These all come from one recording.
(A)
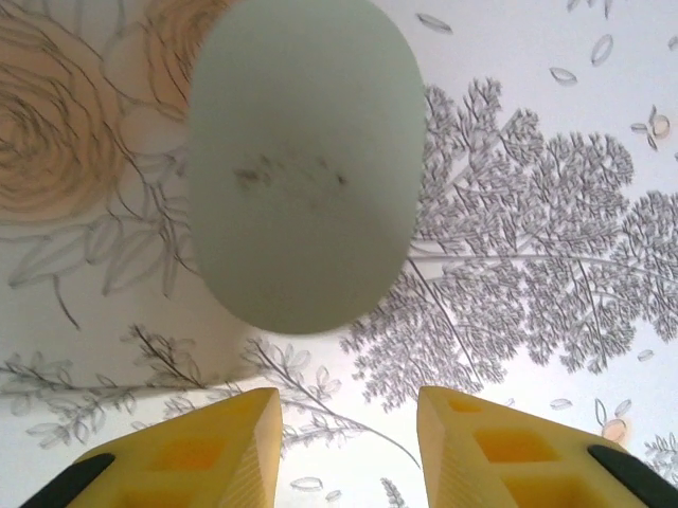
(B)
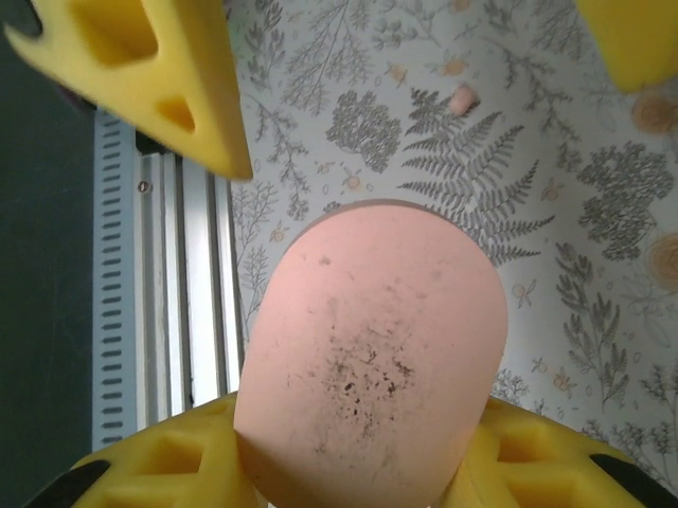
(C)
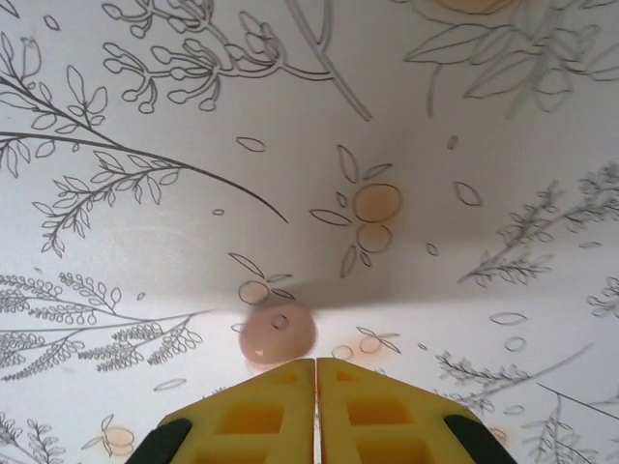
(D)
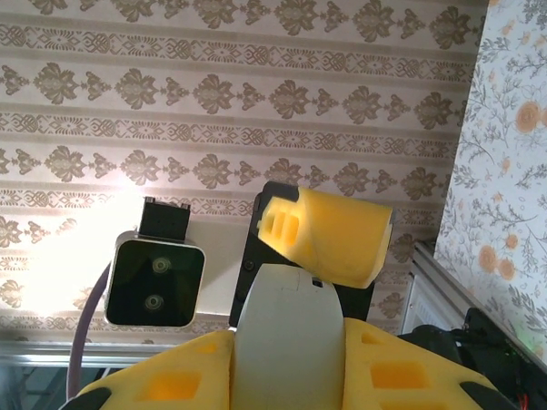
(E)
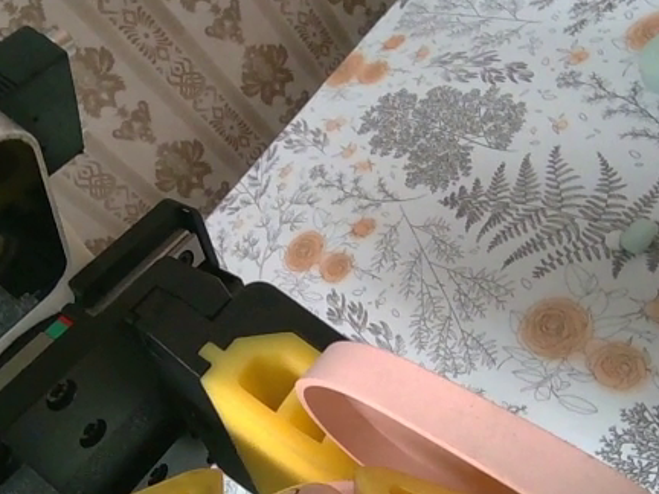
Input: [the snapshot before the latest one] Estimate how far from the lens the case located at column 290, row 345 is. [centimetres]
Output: 7.8
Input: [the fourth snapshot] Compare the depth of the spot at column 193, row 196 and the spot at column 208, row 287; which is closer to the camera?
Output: spot at column 208, row 287
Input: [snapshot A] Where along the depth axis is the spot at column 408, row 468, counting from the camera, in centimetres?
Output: 12.2
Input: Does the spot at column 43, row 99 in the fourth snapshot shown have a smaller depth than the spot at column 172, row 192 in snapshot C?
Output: no
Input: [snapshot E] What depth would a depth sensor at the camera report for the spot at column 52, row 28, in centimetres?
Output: 52.5
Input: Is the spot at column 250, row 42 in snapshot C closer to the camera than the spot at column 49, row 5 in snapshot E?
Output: yes
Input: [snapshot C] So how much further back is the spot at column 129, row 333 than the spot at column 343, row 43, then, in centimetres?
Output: 2.6
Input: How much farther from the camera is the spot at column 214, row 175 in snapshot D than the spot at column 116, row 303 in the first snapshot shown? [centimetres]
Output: 59.4
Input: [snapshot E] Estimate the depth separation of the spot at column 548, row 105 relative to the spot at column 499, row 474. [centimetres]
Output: 39.3
